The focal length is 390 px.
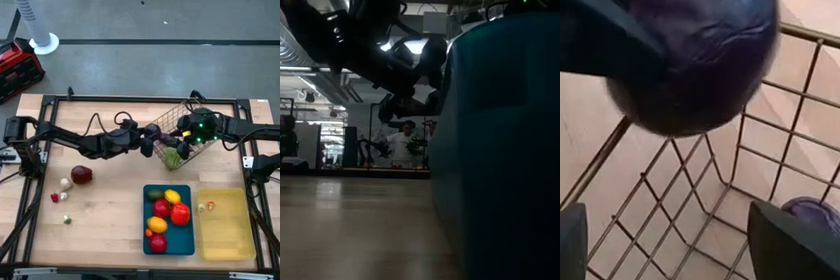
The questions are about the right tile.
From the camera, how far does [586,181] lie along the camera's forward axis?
14.7cm

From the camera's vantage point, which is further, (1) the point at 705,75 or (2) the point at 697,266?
(2) the point at 697,266

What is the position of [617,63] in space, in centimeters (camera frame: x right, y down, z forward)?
(-2.5, -2.3, 11.5)

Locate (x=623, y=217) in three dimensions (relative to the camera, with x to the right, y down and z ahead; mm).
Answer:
(-54, 55, 269)

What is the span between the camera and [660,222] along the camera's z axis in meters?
0.266

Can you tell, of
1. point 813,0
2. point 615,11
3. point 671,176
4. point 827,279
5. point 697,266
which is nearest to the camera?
point 827,279

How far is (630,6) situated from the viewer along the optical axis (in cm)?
11.9

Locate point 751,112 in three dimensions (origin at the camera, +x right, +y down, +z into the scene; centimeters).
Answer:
(3.6, -2.0, 30.6)

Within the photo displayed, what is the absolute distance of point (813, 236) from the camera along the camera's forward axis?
8.9cm

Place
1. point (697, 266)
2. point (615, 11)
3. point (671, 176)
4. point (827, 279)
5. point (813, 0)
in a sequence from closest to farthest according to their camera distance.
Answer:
point (827, 279) < point (615, 11) < point (697, 266) < point (671, 176) < point (813, 0)

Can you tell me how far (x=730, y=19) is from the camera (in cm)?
11.6

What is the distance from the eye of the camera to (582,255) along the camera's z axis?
9.6 cm

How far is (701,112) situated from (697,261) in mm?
152

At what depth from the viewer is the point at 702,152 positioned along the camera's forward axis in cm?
29.2

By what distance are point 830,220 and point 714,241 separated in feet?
0.250

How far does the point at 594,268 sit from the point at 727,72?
186mm

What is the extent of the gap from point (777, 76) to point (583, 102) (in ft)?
0.519

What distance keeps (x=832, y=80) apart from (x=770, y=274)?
0.246 metres

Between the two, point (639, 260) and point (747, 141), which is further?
point (747, 141)

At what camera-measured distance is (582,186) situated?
146mm

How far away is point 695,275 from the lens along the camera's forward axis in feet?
0.810

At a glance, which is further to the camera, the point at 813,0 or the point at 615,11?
the point at 813,0
